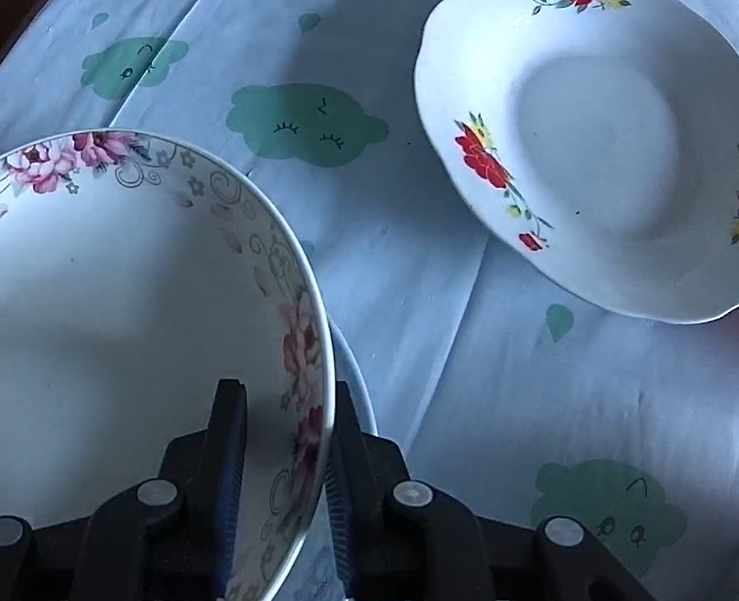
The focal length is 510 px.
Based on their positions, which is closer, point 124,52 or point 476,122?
point 476,122

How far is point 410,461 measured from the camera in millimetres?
167

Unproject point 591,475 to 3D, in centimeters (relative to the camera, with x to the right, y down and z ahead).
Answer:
(8.2, 6.3, 16.2)

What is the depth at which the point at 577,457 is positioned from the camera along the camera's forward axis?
0.165 metres

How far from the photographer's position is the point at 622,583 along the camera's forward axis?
0.201ft

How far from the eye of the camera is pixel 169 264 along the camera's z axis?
0.142 metres

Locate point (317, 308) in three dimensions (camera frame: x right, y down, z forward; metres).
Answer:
(-0.012, 0.002, 0.113)

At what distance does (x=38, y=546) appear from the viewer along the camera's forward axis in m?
0.061

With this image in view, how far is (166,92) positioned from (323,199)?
101mm

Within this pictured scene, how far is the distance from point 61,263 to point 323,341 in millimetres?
100

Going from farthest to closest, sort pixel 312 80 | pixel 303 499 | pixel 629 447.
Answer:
pixel 312 80
pixel 629 447
pixel 303 499

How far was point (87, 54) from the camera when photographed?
22.8 centimetres

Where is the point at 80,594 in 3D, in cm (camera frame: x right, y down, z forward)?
(-3.5, 4.0, 5.0)

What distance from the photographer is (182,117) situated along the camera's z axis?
210mm

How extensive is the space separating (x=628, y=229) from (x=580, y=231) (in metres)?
0.024

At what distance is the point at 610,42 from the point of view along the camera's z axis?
0.673 feet

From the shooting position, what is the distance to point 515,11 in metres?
0.197

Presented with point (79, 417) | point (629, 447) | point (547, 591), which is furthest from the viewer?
point (629, 447)

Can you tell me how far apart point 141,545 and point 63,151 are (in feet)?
0.442

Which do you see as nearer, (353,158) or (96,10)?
(353,158)

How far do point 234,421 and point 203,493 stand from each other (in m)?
0.024

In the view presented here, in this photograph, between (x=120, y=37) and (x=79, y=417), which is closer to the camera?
(x=79, y=417)

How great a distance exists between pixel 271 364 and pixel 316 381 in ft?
0.068
